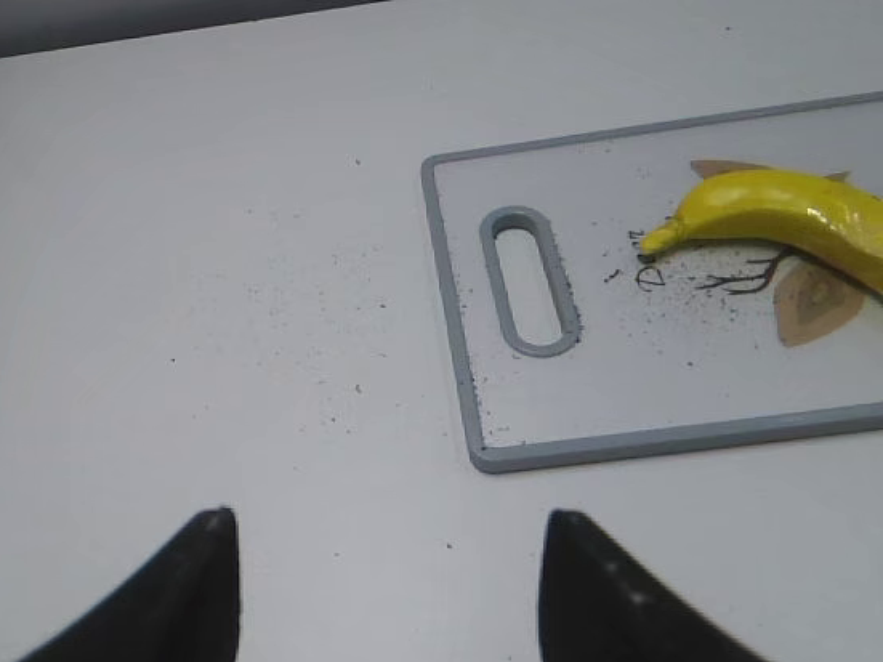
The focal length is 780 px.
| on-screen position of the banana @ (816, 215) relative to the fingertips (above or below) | above |
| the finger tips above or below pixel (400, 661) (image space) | above |
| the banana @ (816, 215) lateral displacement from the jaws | right 0.217 m |
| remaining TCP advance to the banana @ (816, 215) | 0.299 m |
